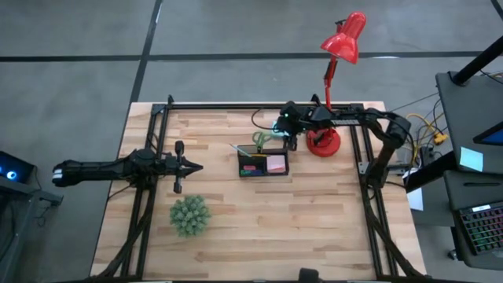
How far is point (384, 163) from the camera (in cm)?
84.0
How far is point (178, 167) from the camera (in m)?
0.889
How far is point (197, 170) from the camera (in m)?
0.906
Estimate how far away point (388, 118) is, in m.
0.740
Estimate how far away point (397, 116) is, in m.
0.717
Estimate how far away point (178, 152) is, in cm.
90.7
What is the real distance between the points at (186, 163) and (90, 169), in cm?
31.1
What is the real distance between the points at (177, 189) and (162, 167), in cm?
9.4
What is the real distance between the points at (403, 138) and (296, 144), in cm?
40.0
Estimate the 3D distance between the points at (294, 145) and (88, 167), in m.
0.738
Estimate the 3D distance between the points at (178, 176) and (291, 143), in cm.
45.0
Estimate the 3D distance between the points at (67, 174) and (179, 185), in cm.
36.8
